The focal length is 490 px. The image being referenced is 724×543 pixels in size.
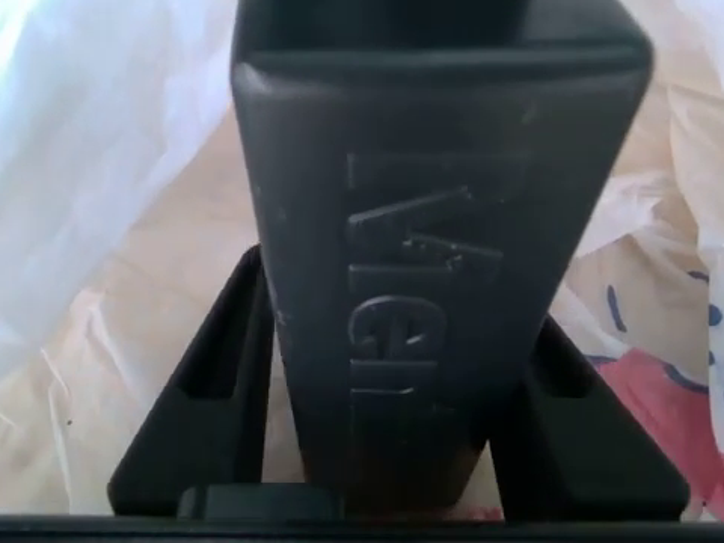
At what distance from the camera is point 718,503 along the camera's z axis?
10.5 centimetres

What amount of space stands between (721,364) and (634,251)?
0.123 feet

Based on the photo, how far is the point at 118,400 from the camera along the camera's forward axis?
3.98 inches

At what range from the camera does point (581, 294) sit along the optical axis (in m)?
0.139

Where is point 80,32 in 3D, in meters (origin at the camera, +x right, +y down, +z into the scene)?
(-0.047, -0.040, 0.080)

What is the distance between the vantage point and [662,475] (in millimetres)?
70

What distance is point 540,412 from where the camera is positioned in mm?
78

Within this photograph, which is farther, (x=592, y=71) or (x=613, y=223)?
(x=613, y=223)

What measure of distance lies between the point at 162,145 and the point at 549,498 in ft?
0.312

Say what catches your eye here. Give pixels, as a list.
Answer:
- bag (18, 243)
- dark box (435, 225)

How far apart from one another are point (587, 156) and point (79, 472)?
0.336 feet

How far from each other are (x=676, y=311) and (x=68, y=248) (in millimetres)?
145

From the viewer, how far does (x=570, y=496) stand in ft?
0.216

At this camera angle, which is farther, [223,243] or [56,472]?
[223,243]

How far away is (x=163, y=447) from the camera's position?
69 millimetres

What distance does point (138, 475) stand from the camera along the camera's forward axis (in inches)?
2.56

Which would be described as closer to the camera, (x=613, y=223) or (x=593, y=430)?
(x=593, y=430)

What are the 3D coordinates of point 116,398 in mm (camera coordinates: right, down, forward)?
(-52, 27, 101)
